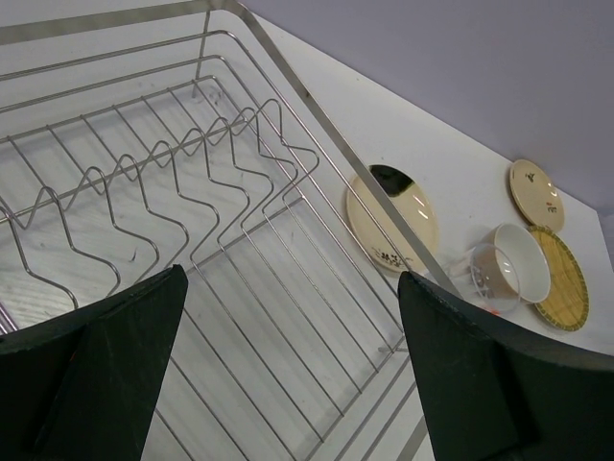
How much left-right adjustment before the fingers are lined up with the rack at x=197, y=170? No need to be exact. left 11 cm
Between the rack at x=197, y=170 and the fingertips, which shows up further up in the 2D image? the rack at x=197, y=170
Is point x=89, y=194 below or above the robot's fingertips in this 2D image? above
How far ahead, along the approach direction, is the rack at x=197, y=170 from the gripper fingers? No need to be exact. 22 cm
